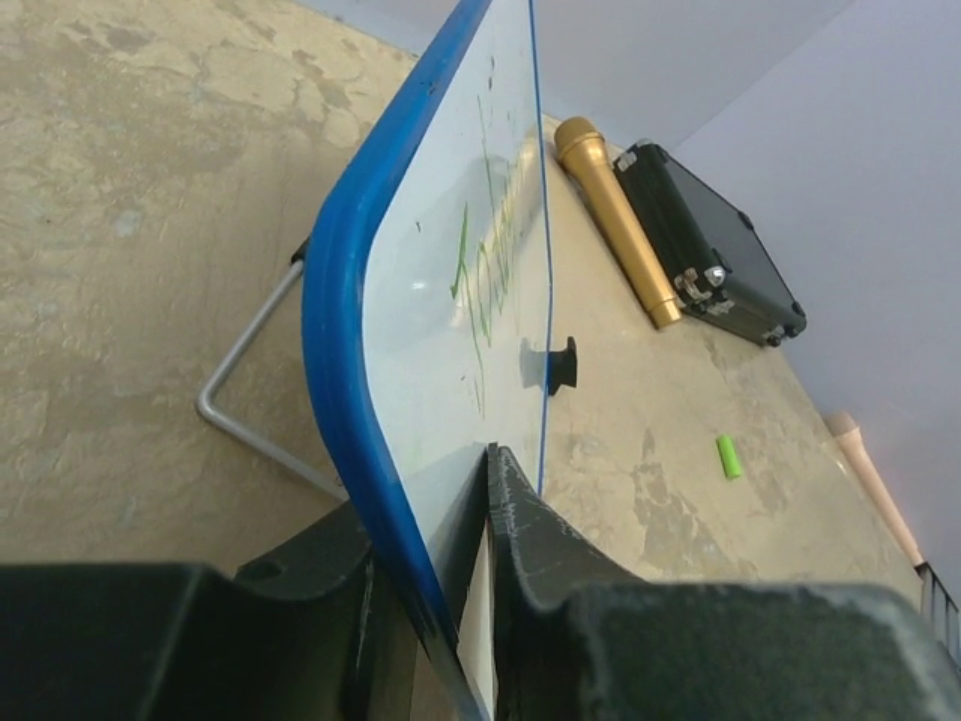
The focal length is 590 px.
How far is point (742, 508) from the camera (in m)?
0.499
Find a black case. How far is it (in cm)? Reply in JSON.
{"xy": [709, 248], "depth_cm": 60.4}
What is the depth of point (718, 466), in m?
0.507
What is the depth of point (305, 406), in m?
0.245
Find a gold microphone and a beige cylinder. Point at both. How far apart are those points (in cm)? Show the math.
Gold microphone: at (581, 150), depth ≈ 58.0 cm
Beige cylinder: at (846, 431), depth ≈ 83.8 cm
Offset in the image plane ≈ 52.4 cm
Depth offset = 83.8 − 58.0 = 25.8 cm
Distance = √(offset in the image plane² + depth offset²) = √(52.4² + 25.8²) = 58.4 cm
